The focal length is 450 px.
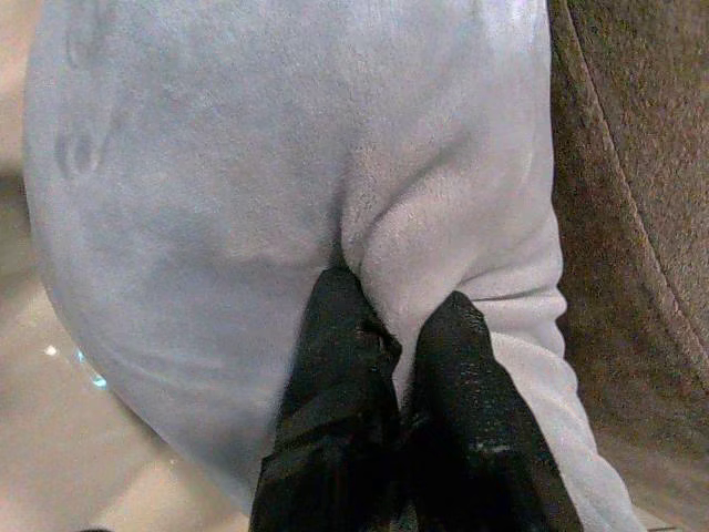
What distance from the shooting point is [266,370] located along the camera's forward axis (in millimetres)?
98

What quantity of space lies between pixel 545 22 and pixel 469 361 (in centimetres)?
8.4

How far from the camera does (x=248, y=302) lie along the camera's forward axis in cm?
9.8

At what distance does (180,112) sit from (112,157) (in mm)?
26

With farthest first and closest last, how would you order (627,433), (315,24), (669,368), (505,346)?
(627,433)
(669,368)
(505,346)
(315,24)

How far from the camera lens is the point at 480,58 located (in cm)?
8.3

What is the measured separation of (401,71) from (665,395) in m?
0.180

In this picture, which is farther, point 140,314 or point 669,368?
point 669,368

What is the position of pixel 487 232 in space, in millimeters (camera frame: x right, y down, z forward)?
(26, -6, 89)

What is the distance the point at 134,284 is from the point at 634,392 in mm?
201

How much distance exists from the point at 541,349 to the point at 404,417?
55mm

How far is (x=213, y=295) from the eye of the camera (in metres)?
0.099

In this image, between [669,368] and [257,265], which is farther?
[669,368]

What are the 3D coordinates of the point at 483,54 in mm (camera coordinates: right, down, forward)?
(24, -39, 83)

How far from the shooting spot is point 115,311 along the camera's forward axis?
0.375 ft

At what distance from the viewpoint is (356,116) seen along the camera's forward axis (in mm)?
79

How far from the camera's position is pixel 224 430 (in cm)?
10.5

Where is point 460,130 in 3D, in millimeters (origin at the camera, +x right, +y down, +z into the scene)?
(19, -24, 82)

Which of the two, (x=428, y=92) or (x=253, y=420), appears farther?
(x=253, y=420)

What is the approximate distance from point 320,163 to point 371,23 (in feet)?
0.082

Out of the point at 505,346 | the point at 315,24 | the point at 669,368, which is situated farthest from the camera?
the point at 669,368

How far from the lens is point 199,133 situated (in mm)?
88

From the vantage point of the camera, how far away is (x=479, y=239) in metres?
0.088
